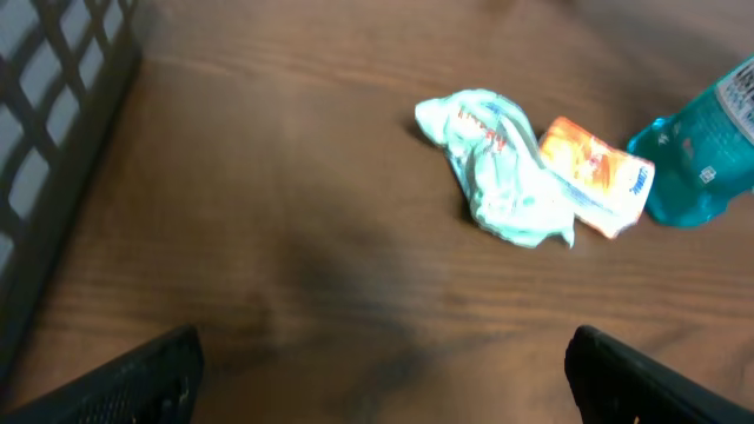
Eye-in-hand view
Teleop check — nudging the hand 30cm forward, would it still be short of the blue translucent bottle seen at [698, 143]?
No.
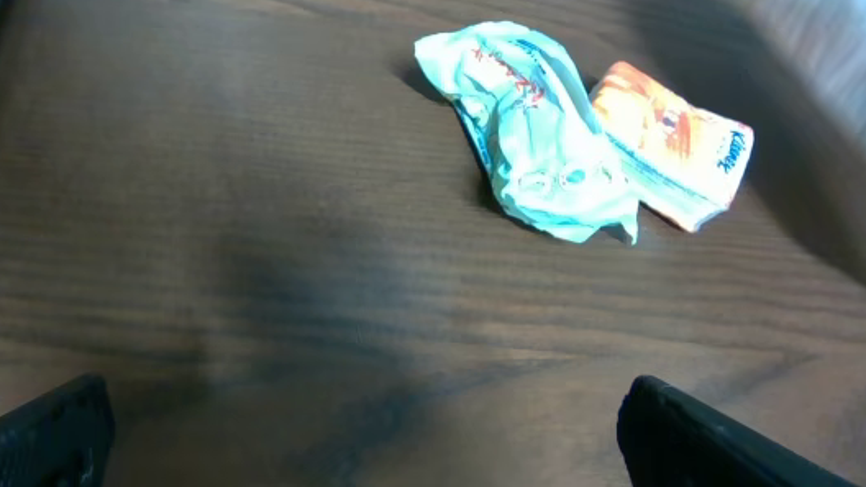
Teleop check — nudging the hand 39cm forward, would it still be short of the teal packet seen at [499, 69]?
No.
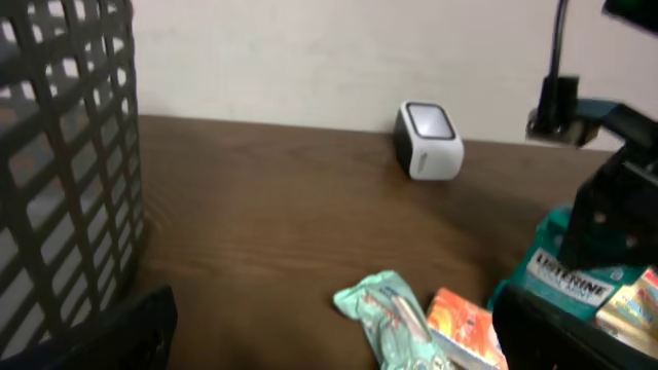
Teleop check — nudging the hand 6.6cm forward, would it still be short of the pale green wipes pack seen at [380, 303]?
Yes.
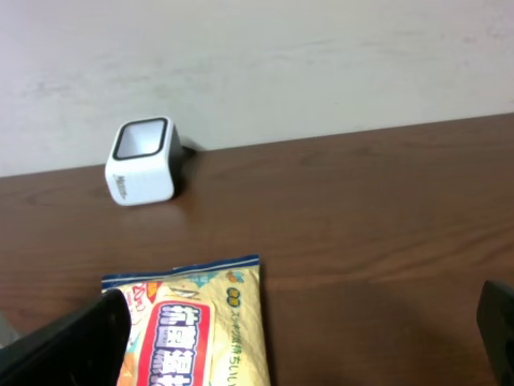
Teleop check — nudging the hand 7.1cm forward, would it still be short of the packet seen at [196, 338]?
Yes.
